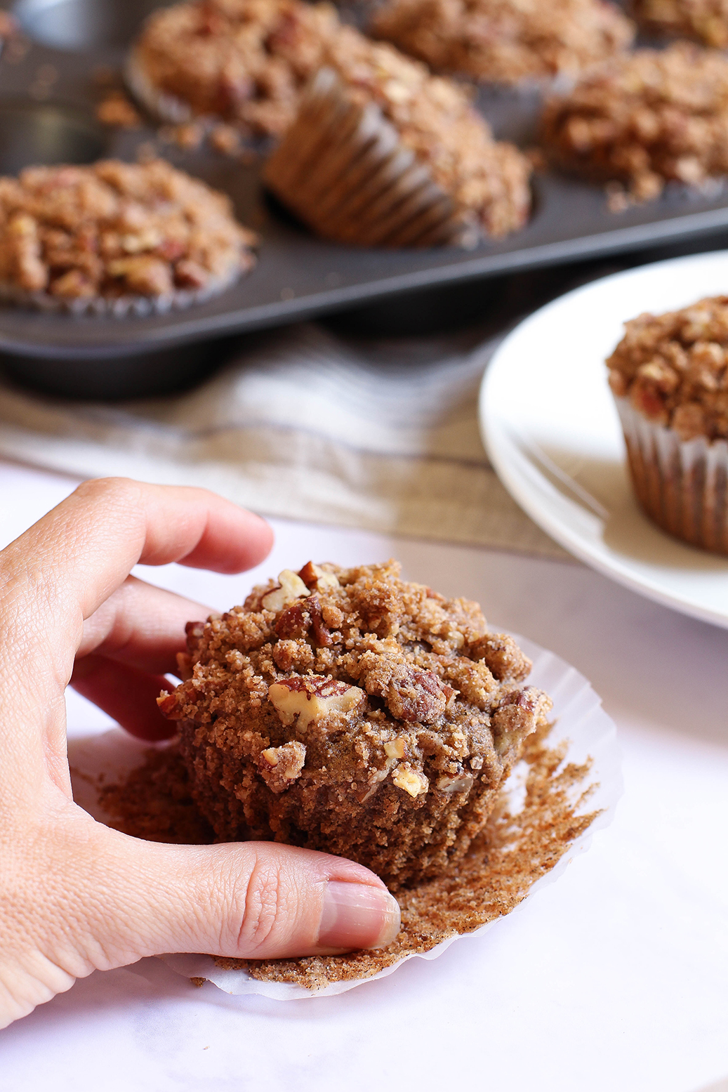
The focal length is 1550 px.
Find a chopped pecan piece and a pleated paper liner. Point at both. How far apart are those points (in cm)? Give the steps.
Chopped pecan piece: at (312, 698), depth ~ 27.3 cm
Pleated paper liner: at (431, 909), depth ~ 29.1 cm
Gap across the image ~ 4.7 cm
Depth gap = 29.1 - 27.3 = 1.8 cm
Straight-line distance = sqrt(gap across the image**2 + depth gap**2) = sqrt(4.7**2 + 1.8**2) = 5.0 cm
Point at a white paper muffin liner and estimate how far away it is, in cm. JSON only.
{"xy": [566, 726], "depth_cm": 31.6}
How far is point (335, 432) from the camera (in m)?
0.44
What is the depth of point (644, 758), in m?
0.34
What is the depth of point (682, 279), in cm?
45.8
